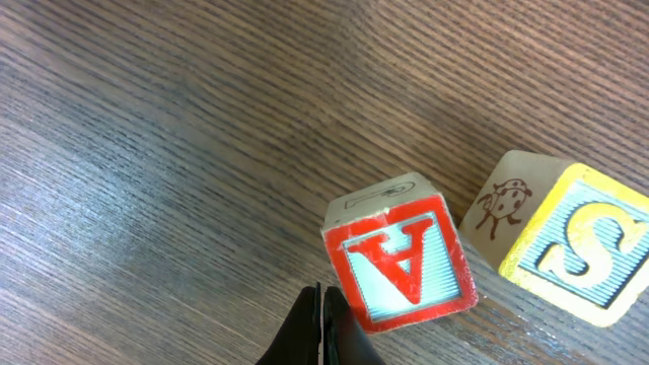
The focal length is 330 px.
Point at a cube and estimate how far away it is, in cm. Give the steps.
Pixel: (388, 229)
Edge pixels: (337, 274), (456, 234)
Size in pixels = sqrt((456 - 337)^2 + (274 - 234)^2) = 126 px
True size: about 2.9 cm
Distance = focal length * true size / size in pixels = 330 * 2.9 / 126 = 7.6 cm
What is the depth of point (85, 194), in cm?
11.6
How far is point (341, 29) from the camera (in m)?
0.10
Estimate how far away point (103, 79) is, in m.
0.11
